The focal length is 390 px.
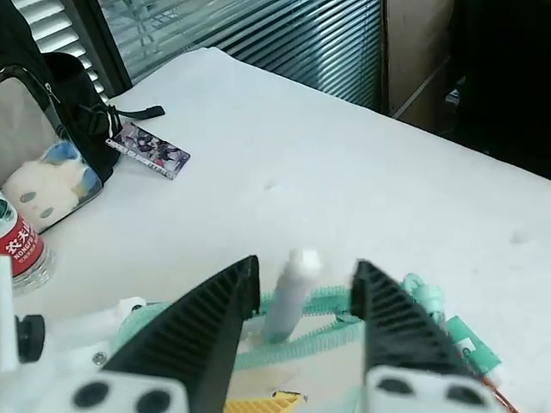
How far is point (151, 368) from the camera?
0.082 metres

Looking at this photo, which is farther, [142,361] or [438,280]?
[438,280]

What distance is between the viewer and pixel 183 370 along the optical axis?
8.3 cm

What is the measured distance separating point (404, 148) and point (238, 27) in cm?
54.6

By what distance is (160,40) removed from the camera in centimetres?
73.2

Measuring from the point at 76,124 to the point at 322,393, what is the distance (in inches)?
15.70

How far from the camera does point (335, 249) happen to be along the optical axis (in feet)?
1.356

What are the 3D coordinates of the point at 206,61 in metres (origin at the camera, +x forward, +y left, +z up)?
(0.674, 0.133, 0.252)

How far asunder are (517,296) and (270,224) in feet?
0.830

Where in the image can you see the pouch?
[332, 302]

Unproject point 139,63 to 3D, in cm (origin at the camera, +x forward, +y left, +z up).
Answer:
(71.9, 26.4, 26.5)

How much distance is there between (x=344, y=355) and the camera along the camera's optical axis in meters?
0.343

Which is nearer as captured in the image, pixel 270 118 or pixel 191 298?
pixel 191 298

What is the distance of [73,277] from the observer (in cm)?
41.5

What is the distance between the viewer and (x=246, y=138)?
536 mm

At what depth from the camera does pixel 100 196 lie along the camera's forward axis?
488mm

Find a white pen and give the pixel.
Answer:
(287, 297)

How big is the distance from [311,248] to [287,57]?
2.431 ft

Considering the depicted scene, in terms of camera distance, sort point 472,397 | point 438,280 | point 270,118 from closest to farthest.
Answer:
point 472,397 → point 438,280 → point 270,118
